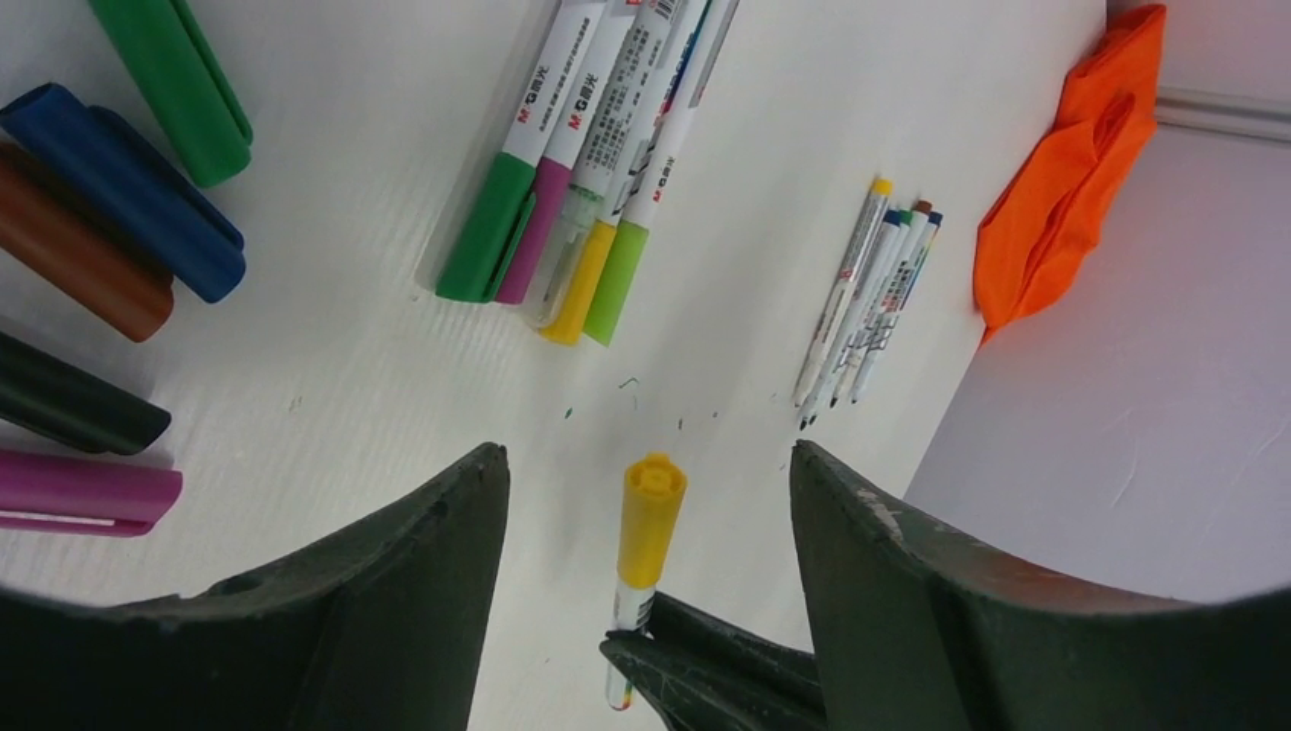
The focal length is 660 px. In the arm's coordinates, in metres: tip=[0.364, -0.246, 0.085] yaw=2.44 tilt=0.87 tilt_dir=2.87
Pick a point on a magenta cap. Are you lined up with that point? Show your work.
Magenta cap: at (64, 495)
Going straight down, the gripper lands at: (464, 341)
Gap right in the picture ≈ -0.093 m
Gap up in the picture ≈ 0.008 m (measured in the arm's xy plane; from this camera angle, the point appears below the landing spot)
Picture right, in the arm's axes = (cos(yaw), sin(yaw)) = (cos(2.44), sin(2.44)) = (-0.764, 0.645)
Picture up, in the arm's axes = (-sin(yaw), cos(yaw)) = (-0.645, -0.764)
Move = gap right · picture right + gap up · picture up = -0.093 · (-0.764, 0.645) + 0.008 · (-0.645, -0.764) = (0.066, -0.066) m
New position = tip + move = (0.364, -0.246) + (0.066, -0.066) = (0.430, -0.312) m
Distance to move = √(0.066² + (-0.066)²) = 0.093 m
Lined up (within 0.02 m)? 0.093 ≥ 0.02, so no
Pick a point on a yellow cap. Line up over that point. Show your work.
Yellow cap: at (652, 478)
Going straight down, the gripper lands at: (464, 341)
Gap right in the picture ≈ -0.013 m (measured in the arm's xy plane; from this camera angle, the point appears right of the landing spot)
Gap up in the picture ≈ 0.007 m (measured in the arm's xy plane; from this camera angle, the point appears below the landing spot)
Picture right, in the arm's axes = (cos(yaw), sin(yaw)) = (cos(2.44), sin(2.44)) = (-0.764, 0.645)
Picture up, in the arm's axes = (-sin(yaw), cos(yaw)) = (-0.645, -0.764)
Move = gap right · picture right + gap up · picture up = -0.013 · (-0.764, 0.645) + 0.007 · (-0.645, -0.764) = (0.005, -0.014) m
New position = tip + move = (0.364, -0.246) + (0.005, -0.014) = (0.369, -0.260) m
Distance to move = √(0.005² + (-0.014)²) = 0.015 m
Already lined up (within 0.02 m)? 0.015 < 0.02, so yes
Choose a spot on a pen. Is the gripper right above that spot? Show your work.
Pen: at (876, 201)
Going straight down, the gripper lands at: (464, 341)
Gap right in the picture ≈ 0.240 m
Gap up in the picture ≈ -0.012 m (measured in the arm's xy plane; from this camera angle, the point appears above the landing spot)
Picture right, in the arm's axes = (cos(yaw), sin(yaw)) = (cos(2.44), sin(2.44)) = (-0.764, 0.645)
Picture up, in the arm's axes = (-sin(yaw), cos(yaw)) = (-0.645, -0.764)
Move = gap right · picture right + gap up · picture up = 0.240 · (-0.764, 0.645) + (-0.012) · (-0.645, -0.764) = (-0.176, 0.164) m
New position = tip + move = (0.364, -0.246) + (-0.176, 0.164) = (0.188, -0.082) m
Distance to move = √((-0.176)² + 0.164²) = 0.241 m
Lined up (within 0.02 m)? 0.241 ≥ 0.02, so no
